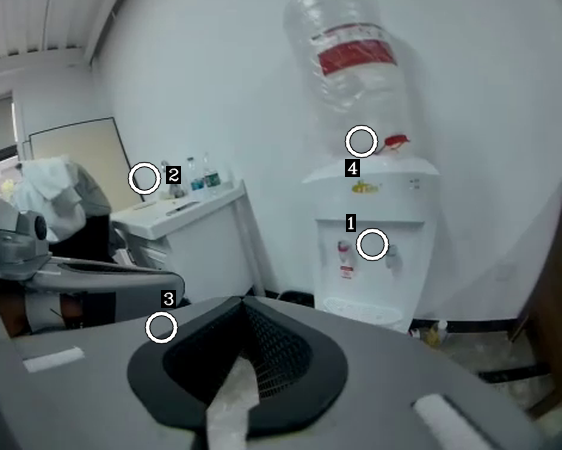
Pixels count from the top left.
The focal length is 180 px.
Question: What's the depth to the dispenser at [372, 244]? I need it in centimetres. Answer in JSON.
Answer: {"answer_cm": 43.3}

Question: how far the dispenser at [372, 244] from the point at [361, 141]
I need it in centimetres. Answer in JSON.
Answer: {"answer_cm": 24.2}

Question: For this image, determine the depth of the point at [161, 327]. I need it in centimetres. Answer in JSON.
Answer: {"answer_cm": 4.7}

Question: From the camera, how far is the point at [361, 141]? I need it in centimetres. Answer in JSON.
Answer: {"answer_cm": 38.8}

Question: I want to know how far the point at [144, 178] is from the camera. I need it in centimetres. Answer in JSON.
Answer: {"answer_cm": 114.3}

